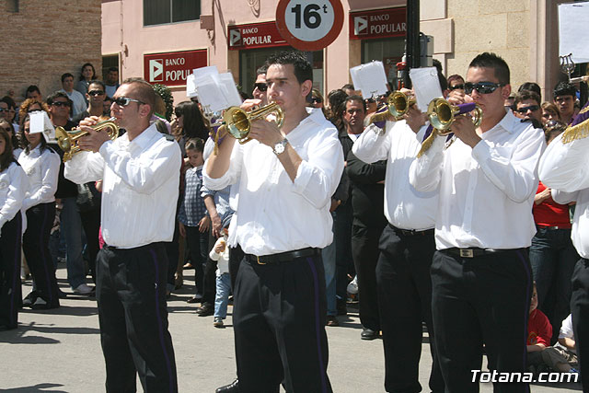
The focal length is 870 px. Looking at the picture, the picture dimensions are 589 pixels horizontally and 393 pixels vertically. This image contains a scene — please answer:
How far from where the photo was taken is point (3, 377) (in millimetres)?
7039

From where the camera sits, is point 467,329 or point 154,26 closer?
point 467,329

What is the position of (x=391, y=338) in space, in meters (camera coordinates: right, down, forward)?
(0.69, 1.01, 6.21)

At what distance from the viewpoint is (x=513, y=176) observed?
4.84 meters

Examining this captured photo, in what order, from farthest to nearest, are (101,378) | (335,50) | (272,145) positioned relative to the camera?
(335,50), (101,378), (272,145)

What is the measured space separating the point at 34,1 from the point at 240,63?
570 cm

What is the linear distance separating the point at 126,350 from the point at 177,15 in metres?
20.6

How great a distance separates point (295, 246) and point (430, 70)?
1.50 m

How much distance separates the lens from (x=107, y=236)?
5.54 meters

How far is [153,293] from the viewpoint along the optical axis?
548cm

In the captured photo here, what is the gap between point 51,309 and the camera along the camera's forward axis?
9891mm

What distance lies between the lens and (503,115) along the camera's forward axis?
5227 mm

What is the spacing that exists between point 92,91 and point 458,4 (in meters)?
7.58

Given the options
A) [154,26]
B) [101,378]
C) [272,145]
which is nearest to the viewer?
[272,145]

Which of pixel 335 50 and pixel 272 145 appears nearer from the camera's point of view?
pixel 272 145

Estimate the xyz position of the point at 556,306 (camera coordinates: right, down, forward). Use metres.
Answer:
(2.33, 0.97, 7.77)

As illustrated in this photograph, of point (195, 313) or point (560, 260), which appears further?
point (195, 313)

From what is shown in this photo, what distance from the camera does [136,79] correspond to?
592 centimetres

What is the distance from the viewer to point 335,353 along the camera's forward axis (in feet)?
25.7

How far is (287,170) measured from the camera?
4602mm

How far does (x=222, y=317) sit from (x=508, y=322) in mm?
4438

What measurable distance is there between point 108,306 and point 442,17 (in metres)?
11.7

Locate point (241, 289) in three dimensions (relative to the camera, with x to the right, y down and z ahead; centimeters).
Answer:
(-29, 51, 484)
